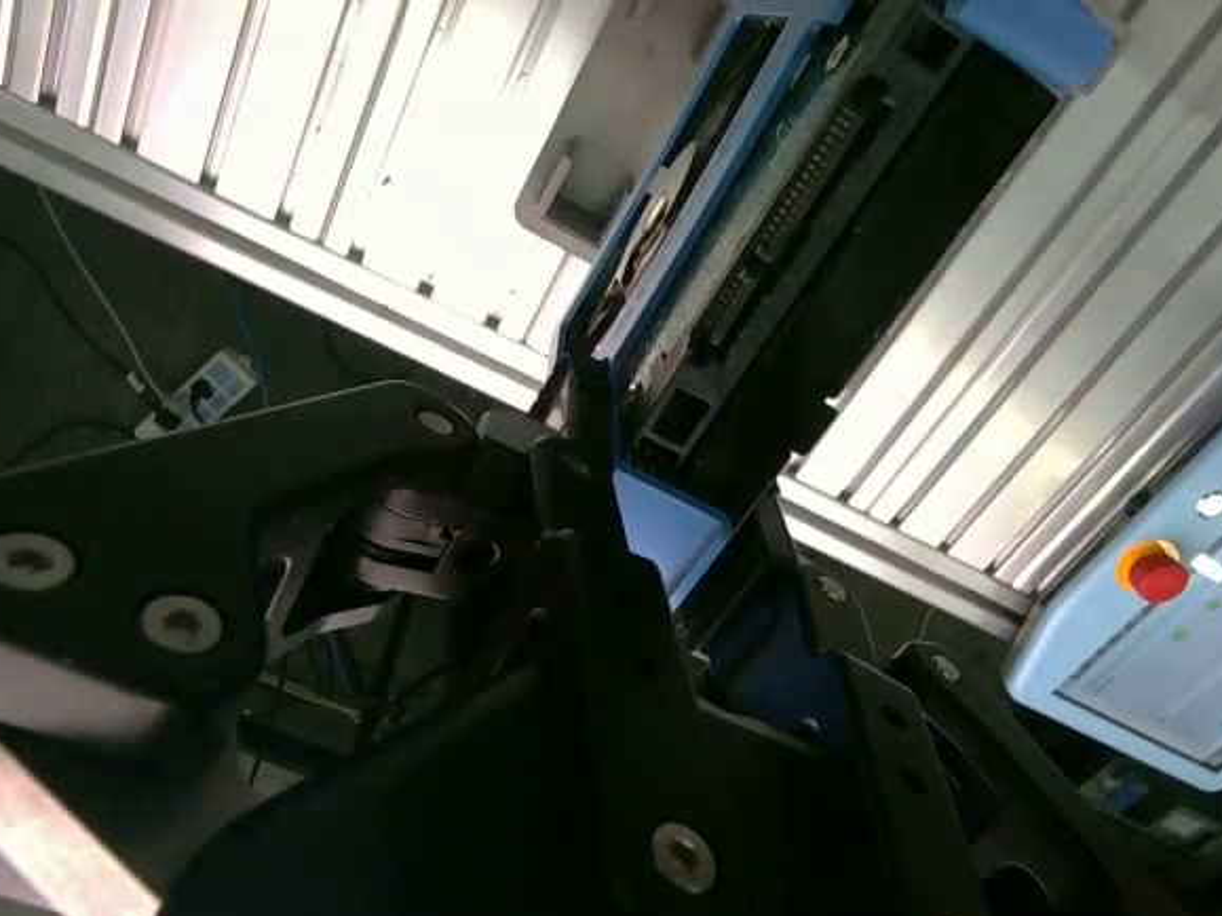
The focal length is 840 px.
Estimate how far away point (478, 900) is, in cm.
6.1
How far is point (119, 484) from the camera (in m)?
0.075
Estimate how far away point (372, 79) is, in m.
0.401
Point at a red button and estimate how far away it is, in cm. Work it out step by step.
Pixel: (1159, 579)
Opposite edges: (1139, 559), (1176, 596)
Span in the image = sqrt((1176 - 1139)^2 + (596 - 559)^2) = 52 px
Real span: about 3.0 cm
Distance = focal length * real span / span in the image = 840 * 3.0 / 52 = 48.5 cm
